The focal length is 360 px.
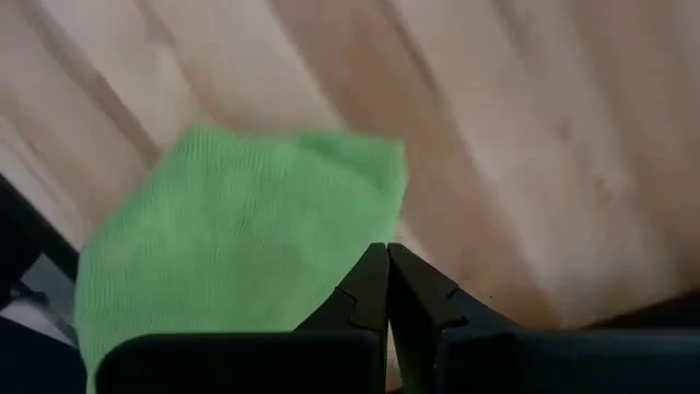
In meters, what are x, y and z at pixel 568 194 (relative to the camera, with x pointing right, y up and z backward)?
(0.099, 0.002, -0.165)

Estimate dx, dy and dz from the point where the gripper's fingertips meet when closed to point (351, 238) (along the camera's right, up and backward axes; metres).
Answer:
(-0.013, 0.001, -0.042)

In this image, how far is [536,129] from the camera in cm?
15.6

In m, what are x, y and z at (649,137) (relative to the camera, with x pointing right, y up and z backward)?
(0.126, 0.026, -0.151)

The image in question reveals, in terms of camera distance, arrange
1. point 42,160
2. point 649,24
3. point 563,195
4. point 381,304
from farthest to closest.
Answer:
point 42,160
point 563,195
point 649,24
point 381,304

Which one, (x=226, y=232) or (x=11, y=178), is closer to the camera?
(x=226, y=232)

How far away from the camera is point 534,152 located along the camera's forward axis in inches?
6.28

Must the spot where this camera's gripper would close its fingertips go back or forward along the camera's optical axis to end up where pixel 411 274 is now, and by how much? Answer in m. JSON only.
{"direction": "back", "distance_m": 0.027}

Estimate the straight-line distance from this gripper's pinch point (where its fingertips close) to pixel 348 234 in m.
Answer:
0.04

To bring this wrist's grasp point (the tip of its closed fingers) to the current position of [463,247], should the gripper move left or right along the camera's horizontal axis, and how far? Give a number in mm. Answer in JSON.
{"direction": "right", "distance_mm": 44}

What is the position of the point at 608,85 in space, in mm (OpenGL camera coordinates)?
(104, 46, -145)

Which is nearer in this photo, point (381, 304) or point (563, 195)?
point (381, 304)

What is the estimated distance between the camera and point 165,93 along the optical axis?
0.17 m

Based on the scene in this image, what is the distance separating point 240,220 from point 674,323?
0.21 metres

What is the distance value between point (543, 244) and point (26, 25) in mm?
270

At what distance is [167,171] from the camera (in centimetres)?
15.1

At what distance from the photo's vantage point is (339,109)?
16.3 centimetres

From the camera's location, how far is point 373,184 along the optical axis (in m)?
0.15

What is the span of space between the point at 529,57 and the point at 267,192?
0.12 meters

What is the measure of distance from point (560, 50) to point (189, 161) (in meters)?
0.16

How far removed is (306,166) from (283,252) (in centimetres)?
3.9

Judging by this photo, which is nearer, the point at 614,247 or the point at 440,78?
the point at 440,78

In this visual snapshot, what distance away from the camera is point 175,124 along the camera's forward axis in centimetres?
17.6

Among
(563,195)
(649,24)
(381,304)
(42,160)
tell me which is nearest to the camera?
(381,304)

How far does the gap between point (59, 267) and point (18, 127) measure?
3.42 inches

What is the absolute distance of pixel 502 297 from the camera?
191 millimetres

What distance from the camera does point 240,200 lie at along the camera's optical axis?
153 mm
